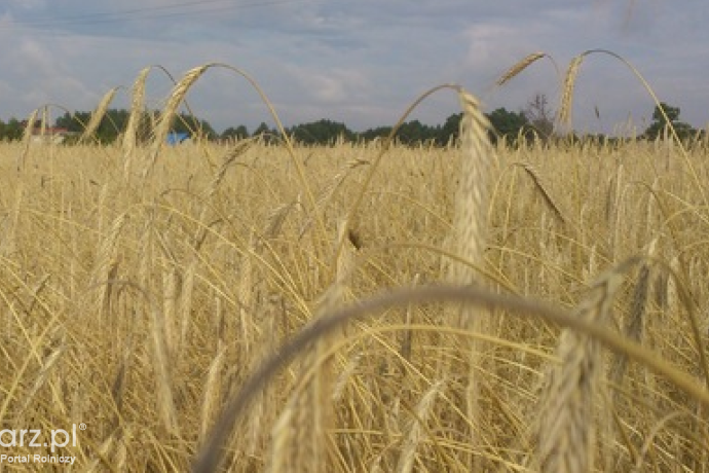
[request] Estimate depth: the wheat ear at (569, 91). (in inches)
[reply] 66 in, roughly.
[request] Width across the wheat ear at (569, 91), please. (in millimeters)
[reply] The wheat ear at (569, 91): about 12 mm.
